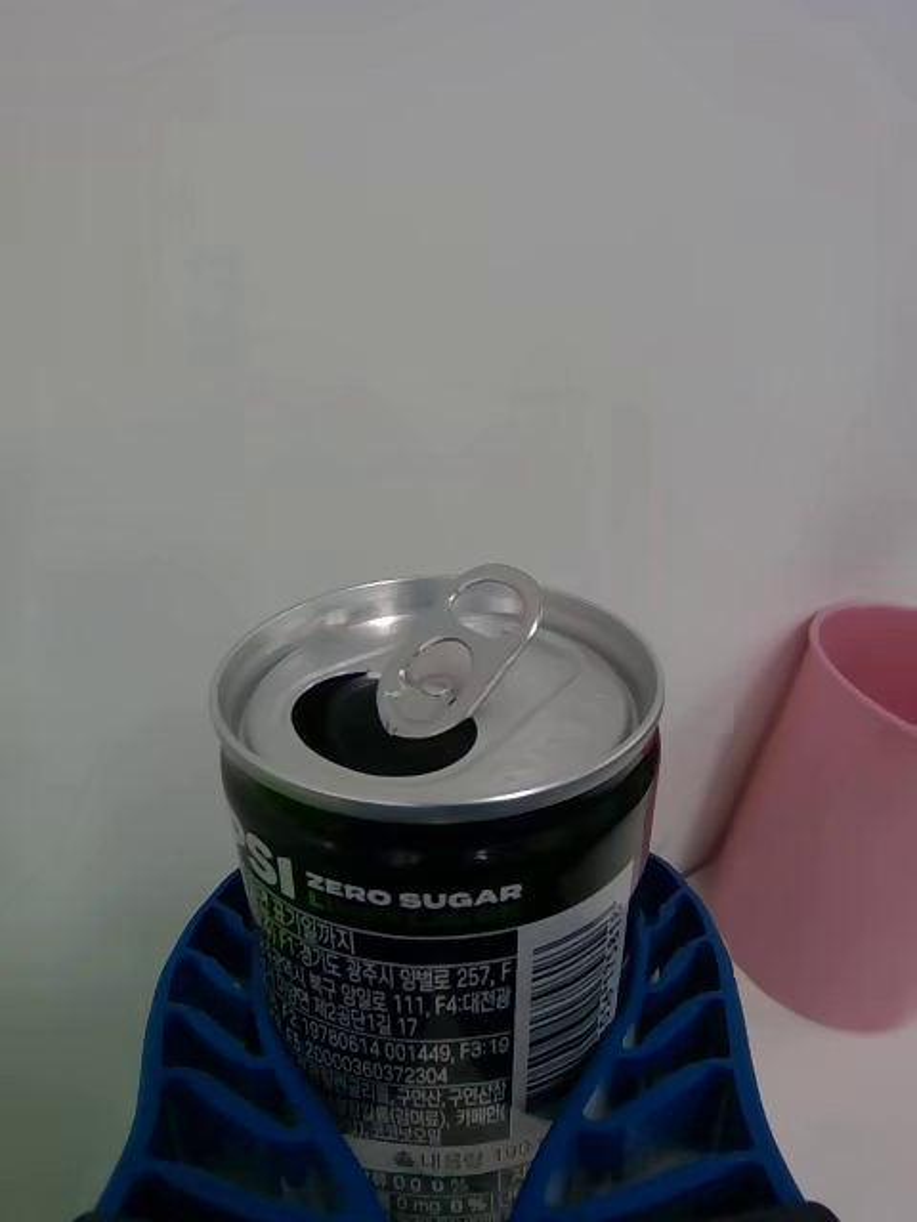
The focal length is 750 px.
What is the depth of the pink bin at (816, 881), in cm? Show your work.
True size ≈ 25.4 cm
Edge pixels: (813, 619), (813, 1018)
Size in the image = 1018 - 619 = 399 px
Depth = focal length · true size / size in the image = 750 · 25.4 / 399 = 47.7 cm
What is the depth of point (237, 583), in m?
0.222
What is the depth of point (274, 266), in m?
0.183
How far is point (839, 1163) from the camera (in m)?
0.401
